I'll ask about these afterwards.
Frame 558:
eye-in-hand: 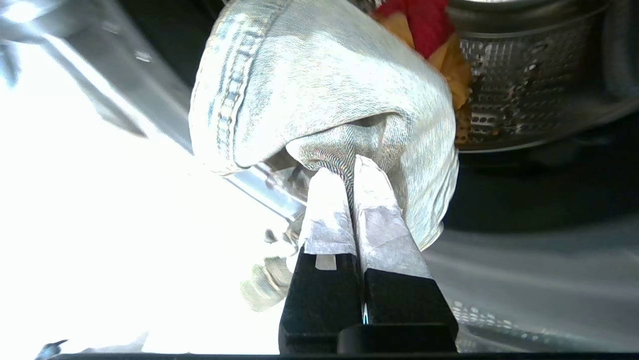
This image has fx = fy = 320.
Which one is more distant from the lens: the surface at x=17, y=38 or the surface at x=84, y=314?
The surface at x=84, y=314

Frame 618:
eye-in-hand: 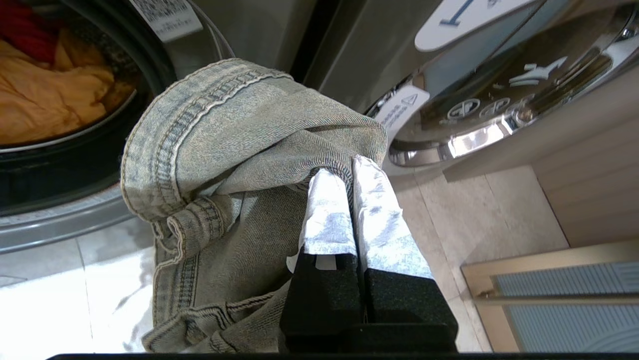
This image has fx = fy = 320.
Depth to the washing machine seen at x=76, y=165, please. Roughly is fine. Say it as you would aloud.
Five hundred eleven millimetres

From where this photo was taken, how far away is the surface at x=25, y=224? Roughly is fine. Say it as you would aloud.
Four hundred eighty-one millimetres

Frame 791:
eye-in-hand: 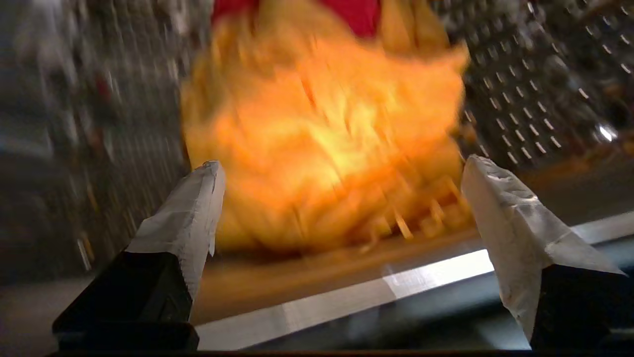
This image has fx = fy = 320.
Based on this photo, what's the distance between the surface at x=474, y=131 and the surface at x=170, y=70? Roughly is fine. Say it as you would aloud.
Two hundred sixty-five millimetres

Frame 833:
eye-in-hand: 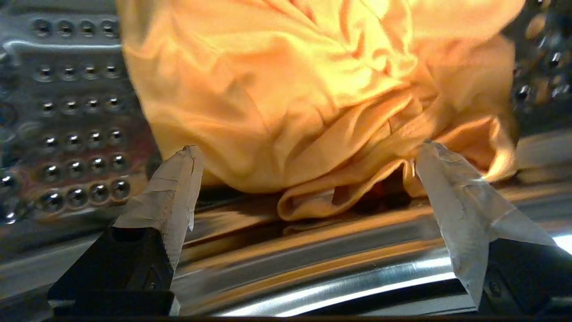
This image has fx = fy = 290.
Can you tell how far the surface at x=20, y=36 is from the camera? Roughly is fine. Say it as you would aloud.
One hundred fifty-seven millimetres

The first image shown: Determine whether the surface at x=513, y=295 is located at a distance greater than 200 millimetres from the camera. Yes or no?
Yes

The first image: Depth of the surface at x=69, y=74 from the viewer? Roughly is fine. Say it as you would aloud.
Three hundred thirty-six millimetres

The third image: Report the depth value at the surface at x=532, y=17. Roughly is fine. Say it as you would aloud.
Two hundred sixty-three millimetres

